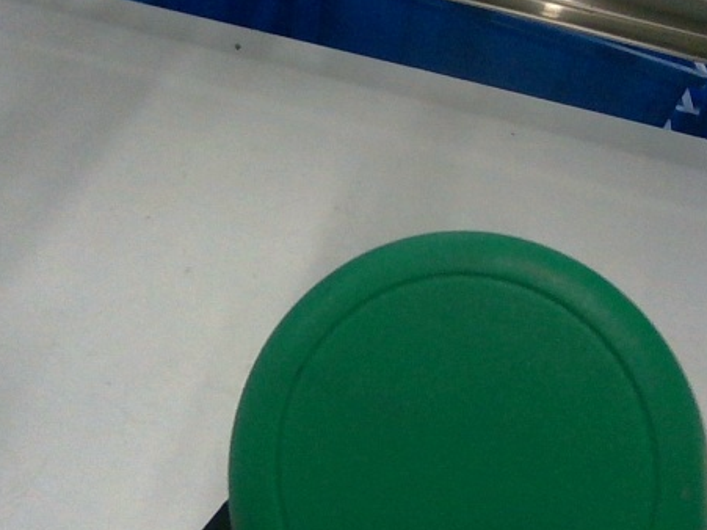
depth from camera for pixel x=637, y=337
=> 2.6in or so.
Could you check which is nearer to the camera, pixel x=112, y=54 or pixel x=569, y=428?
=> Pixel x=569, y=428, it seems.
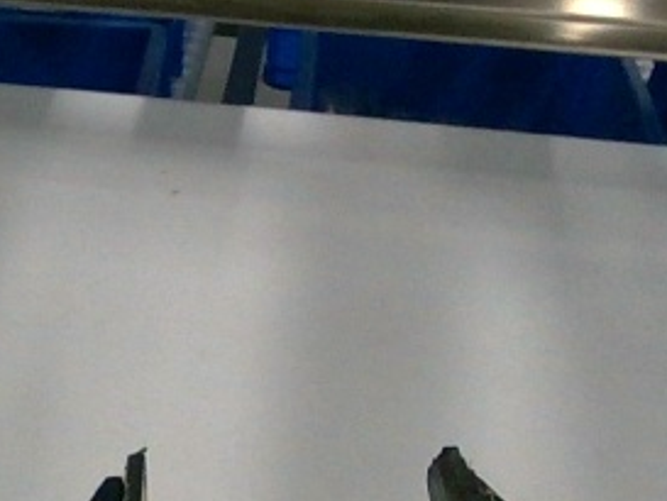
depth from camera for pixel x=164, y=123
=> 20.7in or so.
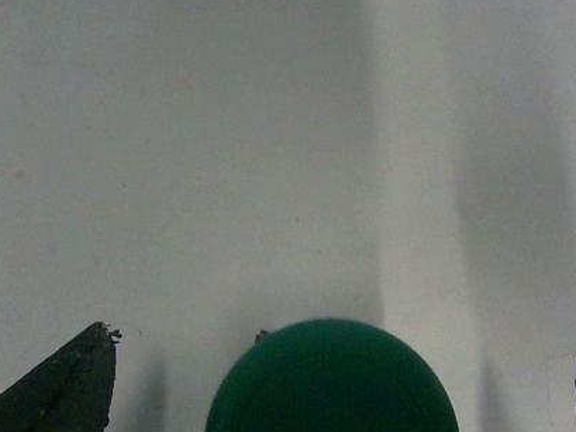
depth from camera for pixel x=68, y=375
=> 3.3in or so.
